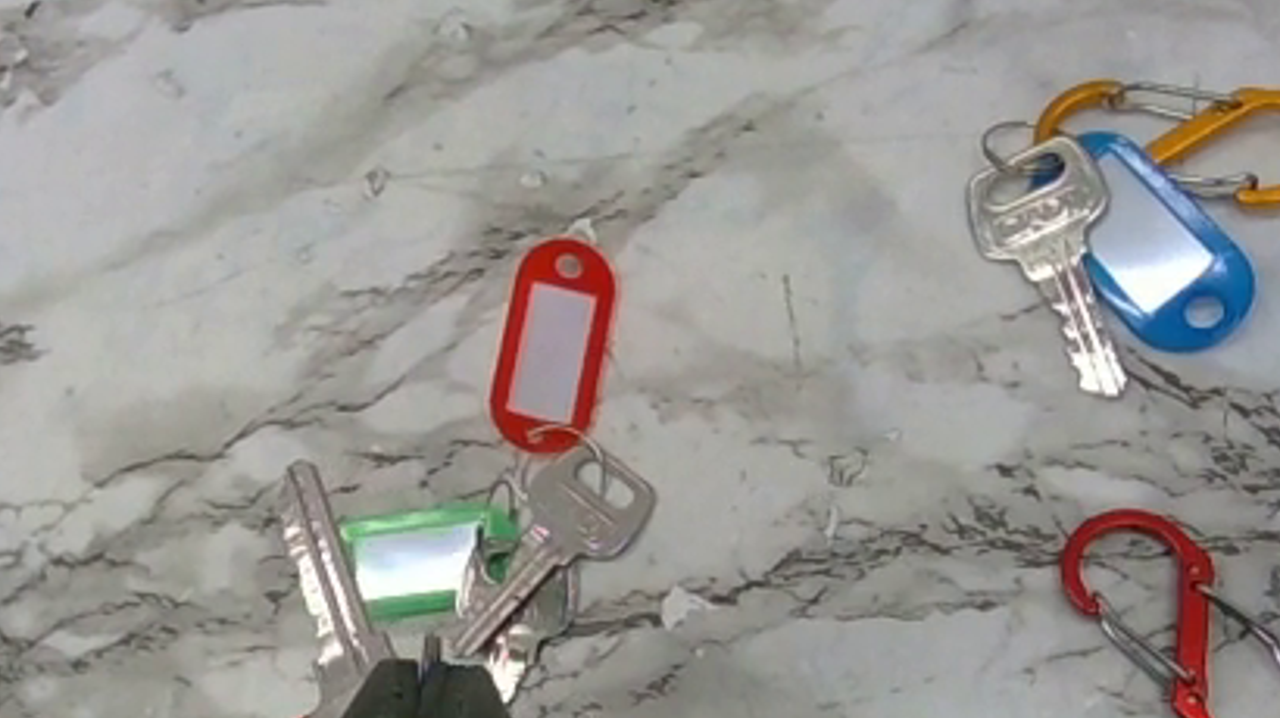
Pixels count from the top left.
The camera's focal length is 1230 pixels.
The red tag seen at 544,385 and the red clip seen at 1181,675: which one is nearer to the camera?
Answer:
red clip
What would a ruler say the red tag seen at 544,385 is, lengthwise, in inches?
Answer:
1.9
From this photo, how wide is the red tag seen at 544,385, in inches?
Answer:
0.8
